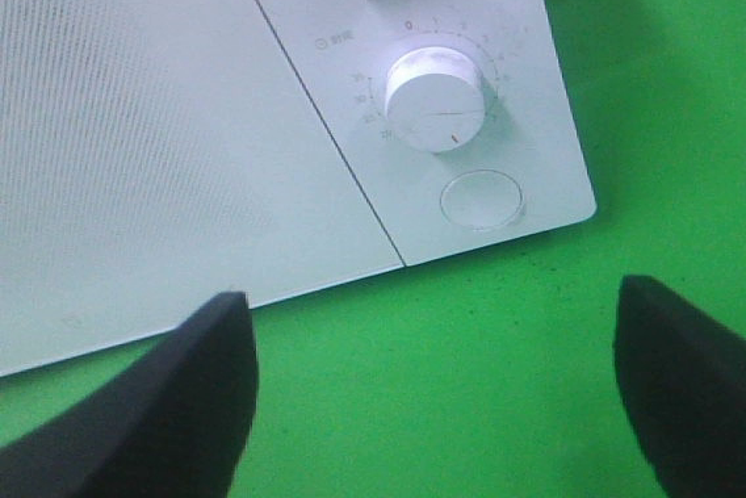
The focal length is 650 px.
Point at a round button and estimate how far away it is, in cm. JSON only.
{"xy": [482, 200], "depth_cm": 28.6}
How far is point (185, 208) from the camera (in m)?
0.290
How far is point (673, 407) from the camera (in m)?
0.099
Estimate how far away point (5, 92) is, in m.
0.253
